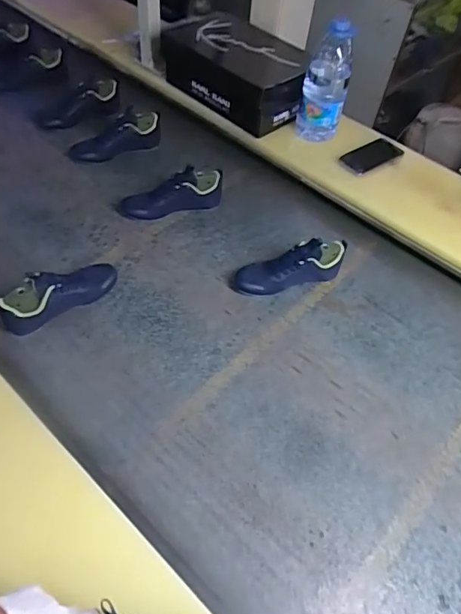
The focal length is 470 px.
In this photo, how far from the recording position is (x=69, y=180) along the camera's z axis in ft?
3.56

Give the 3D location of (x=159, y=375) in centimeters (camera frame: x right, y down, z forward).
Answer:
(-12.1, 11.6, 78.4)

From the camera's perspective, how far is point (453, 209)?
3.672 feet

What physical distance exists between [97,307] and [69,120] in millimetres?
561

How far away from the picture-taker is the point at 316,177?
1179mm

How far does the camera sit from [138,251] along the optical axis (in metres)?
0.97

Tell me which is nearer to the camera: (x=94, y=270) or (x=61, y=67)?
(x=94, y=270)

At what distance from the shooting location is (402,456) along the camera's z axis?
0.74 metres

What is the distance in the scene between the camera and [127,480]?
2.219 feet

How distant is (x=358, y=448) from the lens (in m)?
0.74

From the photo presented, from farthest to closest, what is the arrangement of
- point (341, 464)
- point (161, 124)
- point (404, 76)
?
1. point (404, 76)
2. point (161, 124)
3. point (341, 464)

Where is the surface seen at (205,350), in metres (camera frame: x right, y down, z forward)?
(-0.044, 0.078, 0.827)

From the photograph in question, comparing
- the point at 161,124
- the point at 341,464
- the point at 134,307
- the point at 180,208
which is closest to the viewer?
the point at 341,464

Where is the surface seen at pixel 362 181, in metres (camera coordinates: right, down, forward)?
(0.314, -0.297, 1.142)

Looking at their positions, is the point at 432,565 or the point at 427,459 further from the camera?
the point at 427,459

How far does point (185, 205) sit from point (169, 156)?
0.21 meters

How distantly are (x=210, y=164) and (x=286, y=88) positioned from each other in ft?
0.90

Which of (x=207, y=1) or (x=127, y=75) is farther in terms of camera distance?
(x=207, y=1)

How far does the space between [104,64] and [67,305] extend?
829 mm

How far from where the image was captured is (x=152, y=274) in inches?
36.62

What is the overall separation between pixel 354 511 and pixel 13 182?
951mm

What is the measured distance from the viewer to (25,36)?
4.433 ft

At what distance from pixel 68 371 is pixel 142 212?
39.5 centimetres
